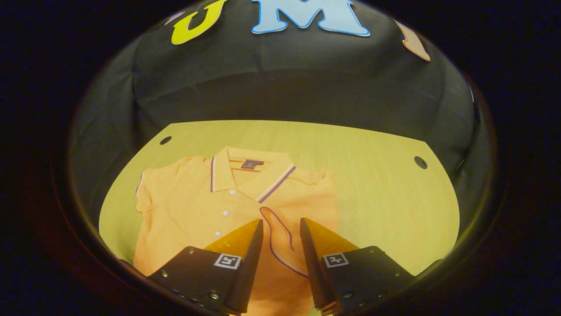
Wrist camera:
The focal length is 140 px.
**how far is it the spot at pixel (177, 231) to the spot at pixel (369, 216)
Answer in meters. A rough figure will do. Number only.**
0.32

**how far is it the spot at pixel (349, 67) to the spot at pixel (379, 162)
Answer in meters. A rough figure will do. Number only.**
0.29

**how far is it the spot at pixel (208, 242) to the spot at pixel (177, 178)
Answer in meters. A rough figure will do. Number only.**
0.17

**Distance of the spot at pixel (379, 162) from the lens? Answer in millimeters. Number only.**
261

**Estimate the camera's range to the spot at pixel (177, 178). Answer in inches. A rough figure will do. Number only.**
9

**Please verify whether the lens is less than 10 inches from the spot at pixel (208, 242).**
Yes.

